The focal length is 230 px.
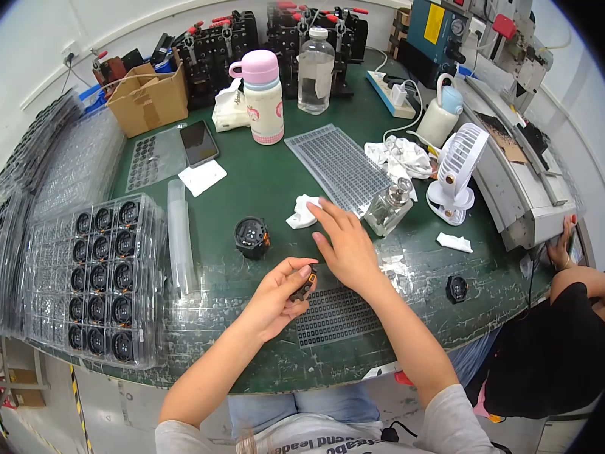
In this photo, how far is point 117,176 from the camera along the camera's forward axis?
0.453m

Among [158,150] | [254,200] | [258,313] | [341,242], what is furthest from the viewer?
[158,150]

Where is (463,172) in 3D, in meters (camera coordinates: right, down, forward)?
(0.269, -0.092, 0.309)

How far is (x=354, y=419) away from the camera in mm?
382

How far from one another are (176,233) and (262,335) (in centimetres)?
23.5

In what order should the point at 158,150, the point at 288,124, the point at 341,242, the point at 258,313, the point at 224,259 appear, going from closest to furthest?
the point at 258,313 < the point at 341,242 < the point at 224,259 < the point at 158,150 < the point at 288,124

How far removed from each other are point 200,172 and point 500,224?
0.701 m

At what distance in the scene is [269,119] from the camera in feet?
1.400

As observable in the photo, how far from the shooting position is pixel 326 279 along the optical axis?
38.3cm

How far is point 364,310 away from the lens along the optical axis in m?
0.355

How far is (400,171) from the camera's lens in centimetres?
47.1

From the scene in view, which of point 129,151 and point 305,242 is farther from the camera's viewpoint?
point 129,151

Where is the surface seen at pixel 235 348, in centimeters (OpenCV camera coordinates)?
(-8.3, 15.6, 25.9)

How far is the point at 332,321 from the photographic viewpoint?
344 millimetres

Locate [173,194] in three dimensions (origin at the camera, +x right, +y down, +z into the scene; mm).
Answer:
(-259, -68, 414)

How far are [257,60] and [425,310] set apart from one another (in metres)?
0.530

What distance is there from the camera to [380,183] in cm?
46.2

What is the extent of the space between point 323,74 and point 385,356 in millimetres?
583

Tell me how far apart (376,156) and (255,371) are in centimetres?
49.3

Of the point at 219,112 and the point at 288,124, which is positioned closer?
the point at 219,112

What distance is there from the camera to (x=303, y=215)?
1.368ft

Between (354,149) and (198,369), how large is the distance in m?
0.518

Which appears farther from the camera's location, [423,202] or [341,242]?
[423,202]
